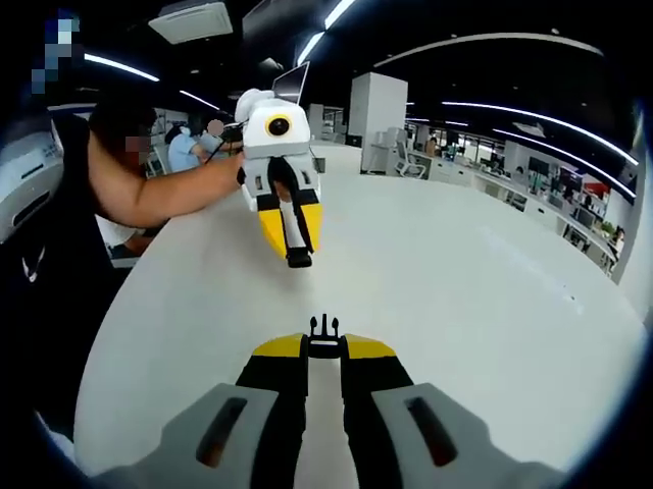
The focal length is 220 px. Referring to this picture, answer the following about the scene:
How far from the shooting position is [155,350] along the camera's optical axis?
0.11 meters

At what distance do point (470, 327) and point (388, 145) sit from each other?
4.18m

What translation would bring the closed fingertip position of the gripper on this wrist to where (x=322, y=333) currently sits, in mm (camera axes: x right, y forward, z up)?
(-13, 6, -4)

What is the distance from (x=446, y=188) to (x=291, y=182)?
676mm

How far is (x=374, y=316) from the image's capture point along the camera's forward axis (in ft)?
0.56

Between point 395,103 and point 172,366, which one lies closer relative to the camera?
point 172,366

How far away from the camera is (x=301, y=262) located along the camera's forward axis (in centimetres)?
17.9

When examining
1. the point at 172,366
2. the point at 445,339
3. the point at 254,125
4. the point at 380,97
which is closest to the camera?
the point at 172,366

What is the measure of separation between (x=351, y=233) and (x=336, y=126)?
5.91 metres

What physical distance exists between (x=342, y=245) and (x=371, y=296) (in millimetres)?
98

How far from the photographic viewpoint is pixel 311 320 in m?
0.14

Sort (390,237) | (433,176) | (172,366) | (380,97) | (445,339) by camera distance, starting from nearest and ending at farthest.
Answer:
(172,366), (445,339), (390,237), (433,176), (380,97)

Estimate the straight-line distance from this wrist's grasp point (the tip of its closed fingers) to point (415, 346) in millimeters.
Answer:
65

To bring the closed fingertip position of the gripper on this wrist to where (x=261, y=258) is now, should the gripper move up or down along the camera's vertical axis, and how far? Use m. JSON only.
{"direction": "up", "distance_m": 0.038}

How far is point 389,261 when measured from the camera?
24.7 centimetres

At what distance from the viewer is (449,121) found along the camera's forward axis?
4389 mm

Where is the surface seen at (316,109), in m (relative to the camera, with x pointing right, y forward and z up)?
(-0.240, 5.087, 3.673)

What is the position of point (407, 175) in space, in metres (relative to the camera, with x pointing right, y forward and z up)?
(1.267, 3.047, 1.045)

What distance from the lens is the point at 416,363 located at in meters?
0.13

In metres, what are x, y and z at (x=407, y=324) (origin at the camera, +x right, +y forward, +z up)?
(0.069, 0.163, -0.068)

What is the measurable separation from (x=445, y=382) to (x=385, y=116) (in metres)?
5.09

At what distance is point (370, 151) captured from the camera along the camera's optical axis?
4.36 meters

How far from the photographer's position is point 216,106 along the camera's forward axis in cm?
489.3

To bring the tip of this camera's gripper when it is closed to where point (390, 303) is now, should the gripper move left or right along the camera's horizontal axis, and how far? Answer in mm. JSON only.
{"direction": "right", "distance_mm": 48}

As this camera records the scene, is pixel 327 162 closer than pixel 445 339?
No

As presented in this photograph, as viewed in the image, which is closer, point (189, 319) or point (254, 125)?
point (189, 319)

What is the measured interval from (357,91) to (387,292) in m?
5.46
